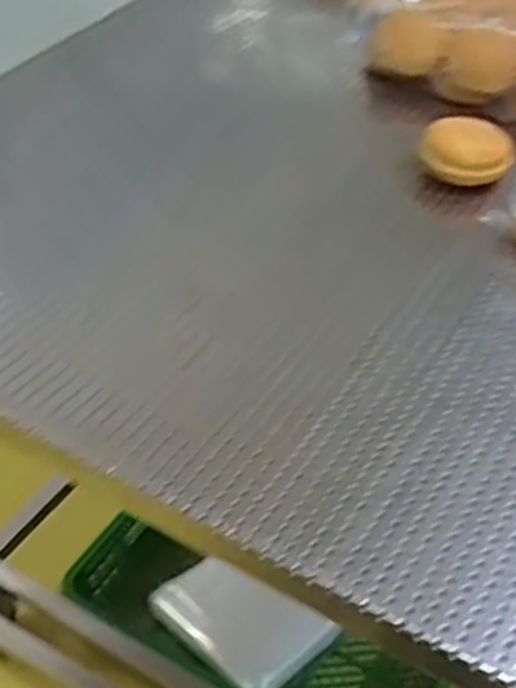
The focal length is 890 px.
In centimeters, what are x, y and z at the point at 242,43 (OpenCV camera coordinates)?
(-2.3, -48.0, 148.6)

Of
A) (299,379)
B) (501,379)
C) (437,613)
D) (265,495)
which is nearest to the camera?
(437,613)

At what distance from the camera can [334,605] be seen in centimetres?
63.0

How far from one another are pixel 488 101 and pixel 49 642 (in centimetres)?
99.8

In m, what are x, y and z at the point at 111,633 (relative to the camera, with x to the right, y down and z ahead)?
(-0.226, 0.448, 1.353)

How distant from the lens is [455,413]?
75.1 centimetres

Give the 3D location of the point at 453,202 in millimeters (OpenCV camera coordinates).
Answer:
(218, -156, 996)

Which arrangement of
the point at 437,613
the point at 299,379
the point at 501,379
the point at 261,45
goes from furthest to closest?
the point at 261,45, the point at 299,379, the point at 501,379, the point at 437,613

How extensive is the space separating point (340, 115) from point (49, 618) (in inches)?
36.45

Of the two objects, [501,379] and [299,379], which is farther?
[299,379]

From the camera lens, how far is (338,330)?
1114 mm

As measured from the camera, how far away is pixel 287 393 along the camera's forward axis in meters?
1.172

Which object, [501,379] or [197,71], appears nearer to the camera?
[501,379]

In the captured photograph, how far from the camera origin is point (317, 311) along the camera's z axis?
43.79 inches

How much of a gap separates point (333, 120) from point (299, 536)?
3.228 feet

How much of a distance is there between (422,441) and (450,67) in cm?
59.7

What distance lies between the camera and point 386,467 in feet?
2.332

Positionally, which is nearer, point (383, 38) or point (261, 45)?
point (383, 38)

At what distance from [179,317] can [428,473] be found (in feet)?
1.800

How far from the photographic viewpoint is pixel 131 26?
157.4 centimetres

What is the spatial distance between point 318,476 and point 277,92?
966 millimetres

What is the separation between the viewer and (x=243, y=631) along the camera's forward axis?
145.6 centimetres

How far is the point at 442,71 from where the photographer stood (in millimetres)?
1145
